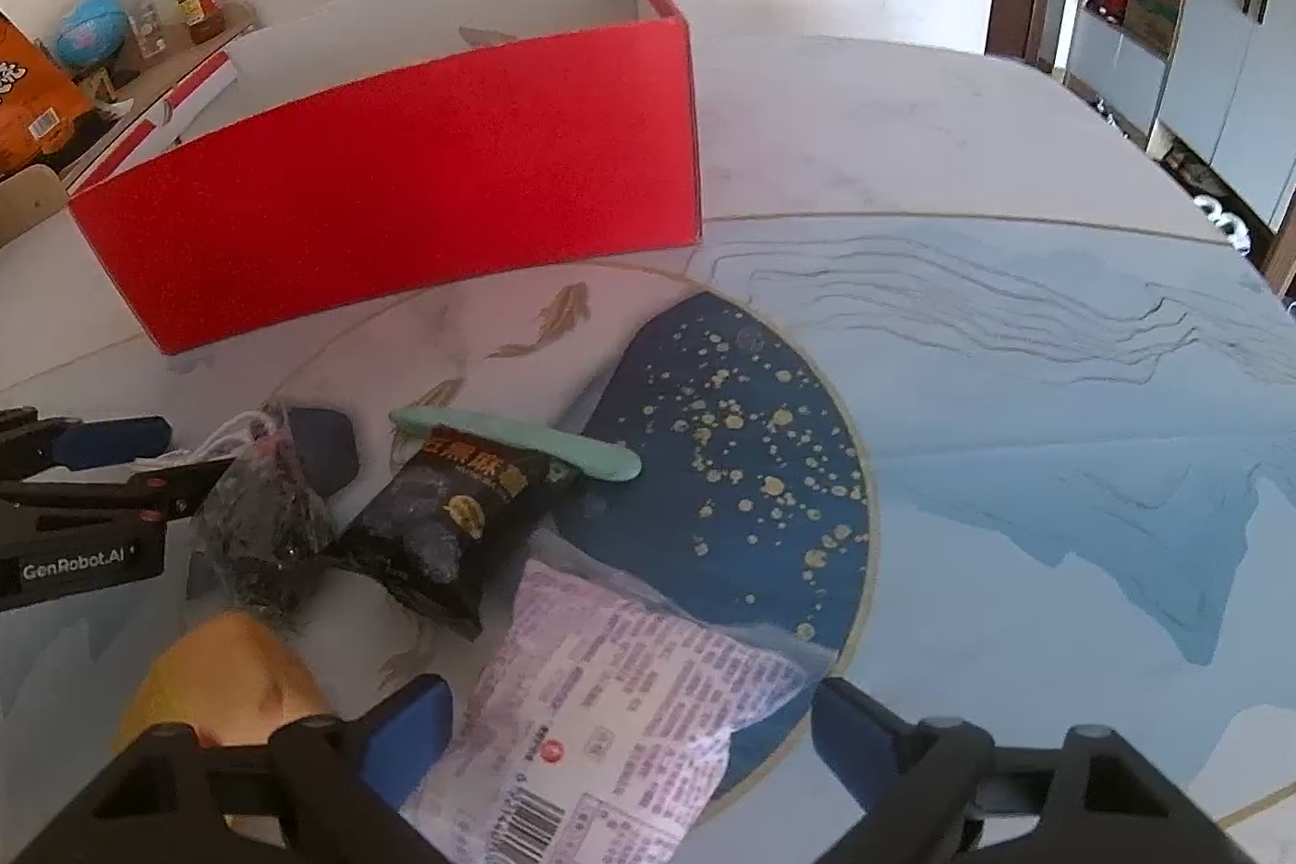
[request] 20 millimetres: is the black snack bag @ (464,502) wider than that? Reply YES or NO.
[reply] YES
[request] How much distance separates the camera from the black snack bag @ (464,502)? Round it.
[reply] 18 centimetres
